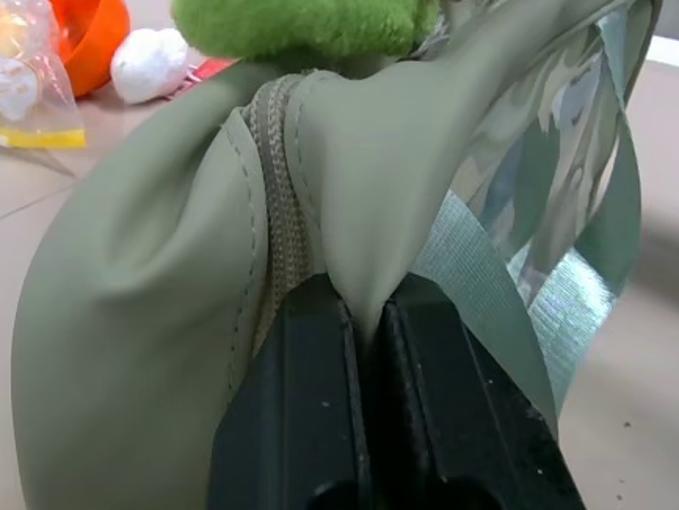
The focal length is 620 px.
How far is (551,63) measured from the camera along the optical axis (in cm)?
15.5

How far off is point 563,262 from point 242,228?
13.6cm

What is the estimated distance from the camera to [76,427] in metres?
0.096

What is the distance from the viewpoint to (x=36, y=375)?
9.6 cm

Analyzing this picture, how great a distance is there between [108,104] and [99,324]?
0.394 meters

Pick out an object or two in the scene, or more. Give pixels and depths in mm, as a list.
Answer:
- zipper (275,193): 100 mm
- orange bowl (88,24): 449 mm

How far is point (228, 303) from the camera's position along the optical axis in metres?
0.099

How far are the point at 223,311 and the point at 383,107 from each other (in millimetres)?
42

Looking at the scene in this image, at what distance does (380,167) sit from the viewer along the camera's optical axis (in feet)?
0.304

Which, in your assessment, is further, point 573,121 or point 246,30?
point 573,121

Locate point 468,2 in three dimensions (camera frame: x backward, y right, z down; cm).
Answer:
(-15.0, 3.0, -6.0)

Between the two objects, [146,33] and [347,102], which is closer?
[347,102]

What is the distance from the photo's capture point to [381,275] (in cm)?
8.6

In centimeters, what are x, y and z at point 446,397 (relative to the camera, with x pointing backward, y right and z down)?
(-6.6, 1.1, 1.5)

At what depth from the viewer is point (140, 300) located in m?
0.094

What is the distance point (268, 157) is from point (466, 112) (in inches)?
1.33

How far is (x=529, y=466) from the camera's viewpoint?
0.062m

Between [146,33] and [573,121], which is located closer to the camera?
[573,121]
